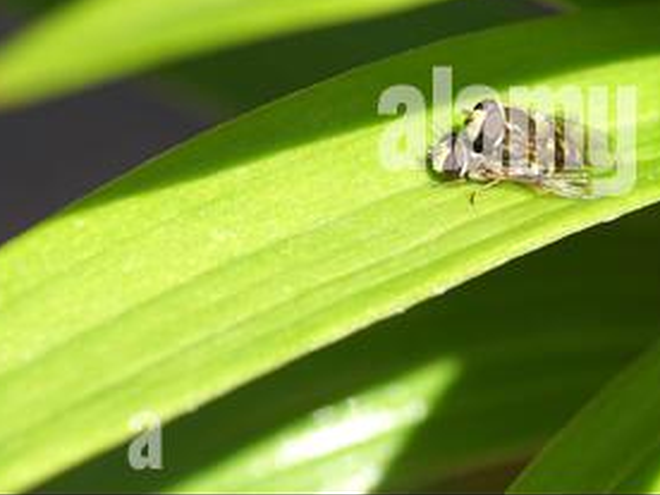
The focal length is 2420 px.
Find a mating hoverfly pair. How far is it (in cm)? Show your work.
Position in the image: (522, 151)
Opposite edges: (436, 144), (613, 161)
Size in the image = √((613 - 436)² + (161 - 144)²) = 178 px
True size ≈ 1.1 cm
Depth = focal length × true size / size in the image = 2420 × 1.1 / 178 = 15.0 cm
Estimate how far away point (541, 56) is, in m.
0.155
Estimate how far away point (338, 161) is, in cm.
14.6
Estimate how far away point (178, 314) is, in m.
0.140
